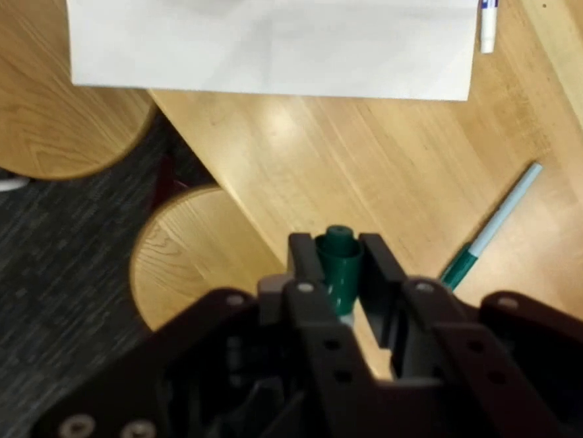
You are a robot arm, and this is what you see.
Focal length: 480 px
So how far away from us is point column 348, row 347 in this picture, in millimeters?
About 97 mm
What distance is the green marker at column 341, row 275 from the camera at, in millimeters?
About 157 mm
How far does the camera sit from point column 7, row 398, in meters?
About 1.650 m
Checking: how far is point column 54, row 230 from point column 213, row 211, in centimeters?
About 92.8 cm
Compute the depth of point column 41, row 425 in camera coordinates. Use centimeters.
About 7.7 cm
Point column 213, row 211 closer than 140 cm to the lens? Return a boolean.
True
